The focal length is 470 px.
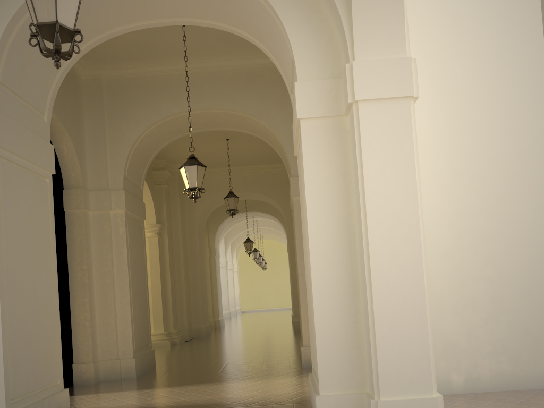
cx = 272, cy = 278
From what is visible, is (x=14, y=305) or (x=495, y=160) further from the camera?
(x=495, y=160)

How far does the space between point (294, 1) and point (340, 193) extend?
230 cm

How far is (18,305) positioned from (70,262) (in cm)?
397

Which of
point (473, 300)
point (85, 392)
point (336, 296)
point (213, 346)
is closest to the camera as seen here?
point (336, 296)

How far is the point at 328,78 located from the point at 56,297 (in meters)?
4.75

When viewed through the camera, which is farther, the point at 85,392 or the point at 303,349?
the point at 303,349

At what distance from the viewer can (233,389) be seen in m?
7.99

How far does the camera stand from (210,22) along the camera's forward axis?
6713 millimetres

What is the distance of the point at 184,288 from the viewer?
1739cm

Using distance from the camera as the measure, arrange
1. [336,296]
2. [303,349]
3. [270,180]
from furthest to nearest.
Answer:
[270,180] → [303,349] → [336,296]

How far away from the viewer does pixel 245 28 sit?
652 cm

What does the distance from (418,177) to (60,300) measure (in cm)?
722

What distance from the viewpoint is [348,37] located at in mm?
4984

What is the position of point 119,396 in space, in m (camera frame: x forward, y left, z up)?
(8.02, 2.62, -2.04)

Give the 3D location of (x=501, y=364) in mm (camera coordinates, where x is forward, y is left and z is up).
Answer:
(6578, -3249, -1223)

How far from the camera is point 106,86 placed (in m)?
10.0

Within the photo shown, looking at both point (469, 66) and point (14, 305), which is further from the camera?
point (469, 66)

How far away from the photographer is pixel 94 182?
9854 mm

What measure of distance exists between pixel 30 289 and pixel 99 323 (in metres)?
3.86

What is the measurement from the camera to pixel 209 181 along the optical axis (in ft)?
60.6

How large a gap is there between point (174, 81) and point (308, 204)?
6.28 meters

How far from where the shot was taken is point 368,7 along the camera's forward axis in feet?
16.1

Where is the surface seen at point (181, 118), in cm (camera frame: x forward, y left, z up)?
(1031, 200, 353)
